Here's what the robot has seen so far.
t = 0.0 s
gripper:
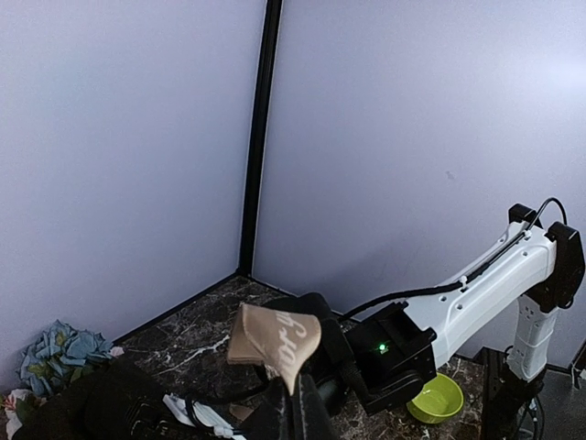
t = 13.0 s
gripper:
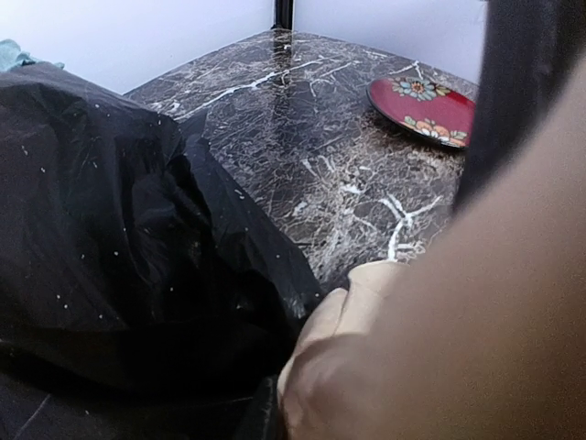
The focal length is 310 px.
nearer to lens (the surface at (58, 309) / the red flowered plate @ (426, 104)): surface at (58, 309)
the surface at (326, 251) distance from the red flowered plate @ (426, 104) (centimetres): 25.3
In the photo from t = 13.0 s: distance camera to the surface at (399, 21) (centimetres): 48.7
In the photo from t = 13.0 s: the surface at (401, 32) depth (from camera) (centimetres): 49.9
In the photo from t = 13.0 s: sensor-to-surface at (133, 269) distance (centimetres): 11.7
